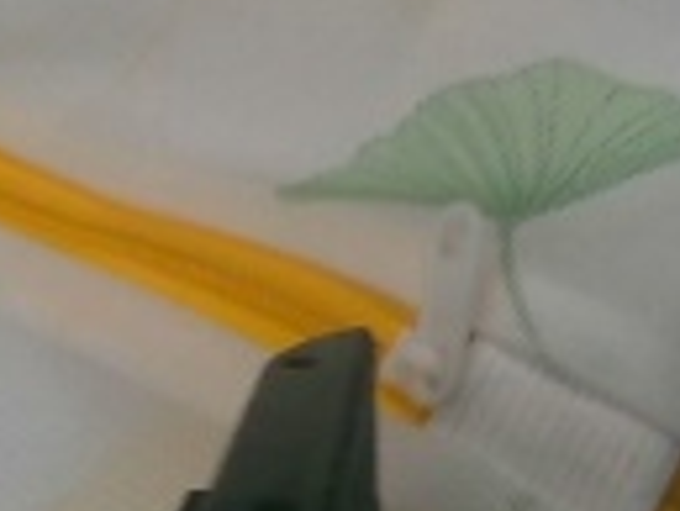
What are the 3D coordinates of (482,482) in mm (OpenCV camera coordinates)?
(17, 27, 132)

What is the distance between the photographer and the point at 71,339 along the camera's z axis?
0.563 ft

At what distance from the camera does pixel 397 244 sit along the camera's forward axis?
0.16 metres

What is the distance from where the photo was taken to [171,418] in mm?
159

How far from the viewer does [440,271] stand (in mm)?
157

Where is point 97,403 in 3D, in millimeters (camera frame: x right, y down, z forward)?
(-34, 21, 165)

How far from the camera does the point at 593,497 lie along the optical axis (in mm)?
124

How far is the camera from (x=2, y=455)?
0.541 ft

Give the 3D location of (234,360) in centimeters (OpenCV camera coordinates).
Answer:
(-1.4, 1.5, 16.0)

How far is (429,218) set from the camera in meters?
0.16

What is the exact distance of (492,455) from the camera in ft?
0.44

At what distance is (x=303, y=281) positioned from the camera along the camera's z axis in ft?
0.54
